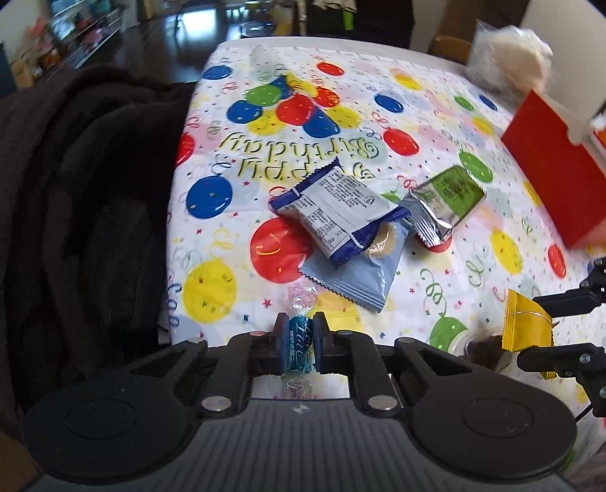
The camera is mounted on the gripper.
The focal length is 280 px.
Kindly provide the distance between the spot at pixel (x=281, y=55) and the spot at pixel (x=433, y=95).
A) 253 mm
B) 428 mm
A
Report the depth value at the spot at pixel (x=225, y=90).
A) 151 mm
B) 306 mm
B
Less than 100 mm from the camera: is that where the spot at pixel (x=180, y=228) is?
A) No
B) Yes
A
